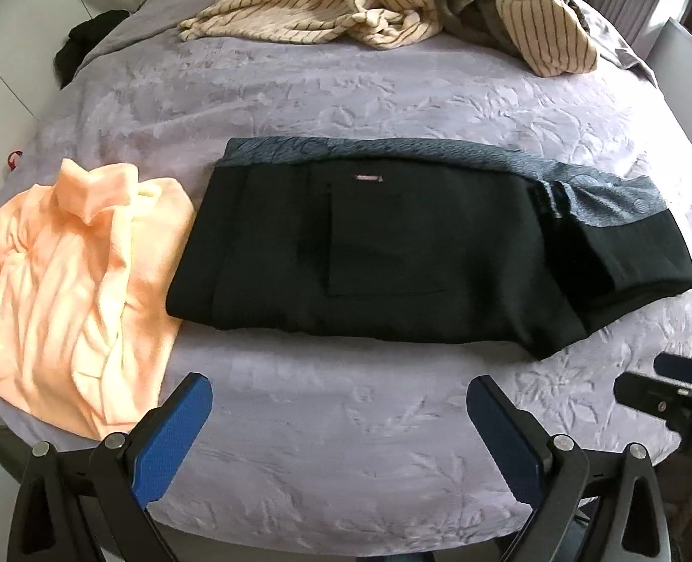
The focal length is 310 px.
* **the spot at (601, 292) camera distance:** 215 mm
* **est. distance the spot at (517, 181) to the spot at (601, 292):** 137 mm
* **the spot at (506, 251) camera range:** 240 mm
